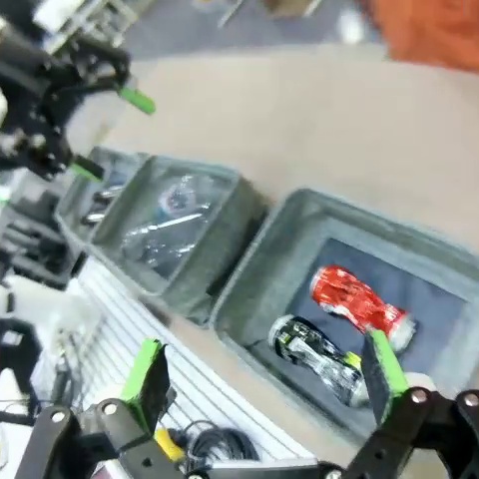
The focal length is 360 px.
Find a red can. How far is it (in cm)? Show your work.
Position in the image: (338, 291)
Opposite edges: (352, 322), (373, 292)
Apparent span = √((373 − 352)² + (322 − 292)²) = 37 px
Physical span ≈ 4.2 cm
Depth = focal length × physical span / apparent span = 360 × 4.2 / 37 = 40.9 cm
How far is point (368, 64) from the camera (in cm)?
58.4
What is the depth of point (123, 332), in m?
0.85
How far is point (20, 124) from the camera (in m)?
0.27
